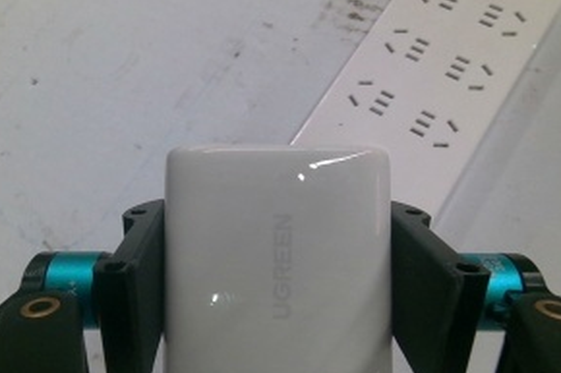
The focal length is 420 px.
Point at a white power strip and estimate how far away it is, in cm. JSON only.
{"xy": [413, 101], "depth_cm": 23.5}
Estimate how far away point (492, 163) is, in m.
0.25
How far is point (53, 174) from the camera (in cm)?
28.2
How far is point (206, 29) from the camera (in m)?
0.30
